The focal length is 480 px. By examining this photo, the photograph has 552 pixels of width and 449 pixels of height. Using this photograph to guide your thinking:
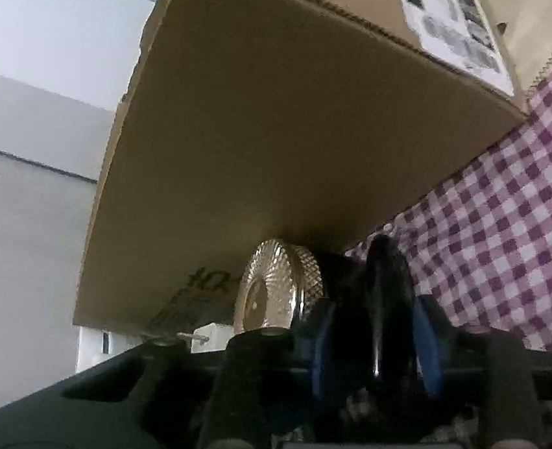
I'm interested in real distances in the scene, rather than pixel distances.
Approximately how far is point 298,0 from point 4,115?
1.314m

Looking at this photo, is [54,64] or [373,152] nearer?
[373,152]

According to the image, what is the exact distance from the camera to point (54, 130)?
1208mm

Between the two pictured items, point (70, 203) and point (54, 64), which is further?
point (70, 203)

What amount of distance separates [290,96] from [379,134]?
29 mm

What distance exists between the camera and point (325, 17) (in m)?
0.099

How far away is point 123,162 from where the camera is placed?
0.146 metres

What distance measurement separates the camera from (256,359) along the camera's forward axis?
9.2 cm

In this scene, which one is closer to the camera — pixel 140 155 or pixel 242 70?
pixel 242 70

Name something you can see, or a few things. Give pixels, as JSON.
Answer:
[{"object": "gold lid", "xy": [272, 296]}]

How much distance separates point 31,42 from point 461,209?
1.330 meters

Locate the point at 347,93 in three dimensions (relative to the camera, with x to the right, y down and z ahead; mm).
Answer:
(17, -33, 119)

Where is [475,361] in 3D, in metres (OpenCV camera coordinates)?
(0.039, 0.028, 0.091)

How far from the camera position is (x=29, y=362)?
114.0cm

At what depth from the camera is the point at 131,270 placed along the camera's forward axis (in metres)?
0.219

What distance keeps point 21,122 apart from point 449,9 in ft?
4.263

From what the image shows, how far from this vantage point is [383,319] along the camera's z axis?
13.1 cm

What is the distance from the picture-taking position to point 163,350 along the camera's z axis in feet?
0.303
